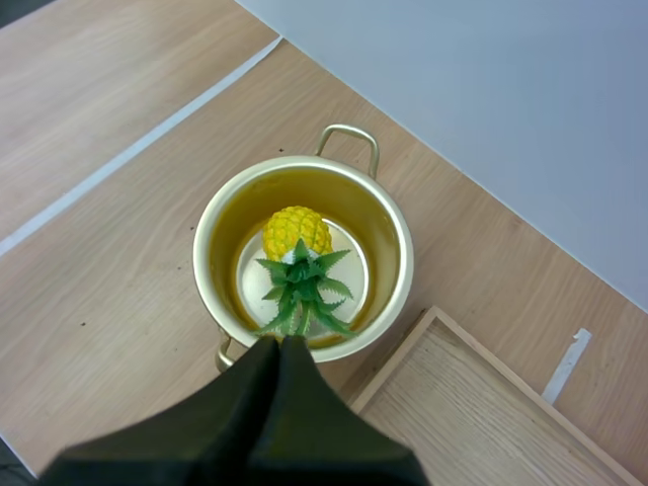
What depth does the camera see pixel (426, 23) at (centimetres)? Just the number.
32.2
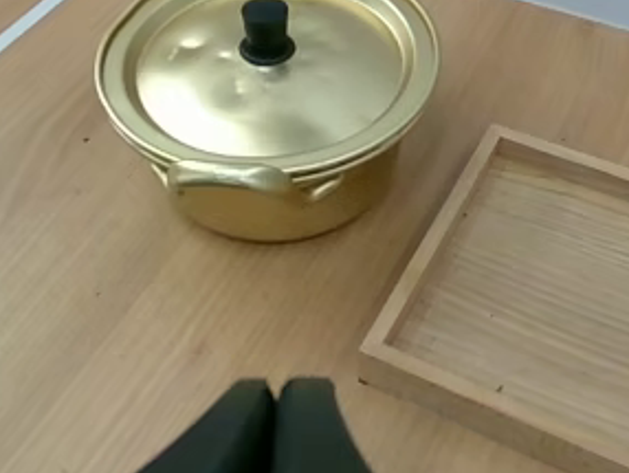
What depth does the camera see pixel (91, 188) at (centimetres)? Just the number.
47.2
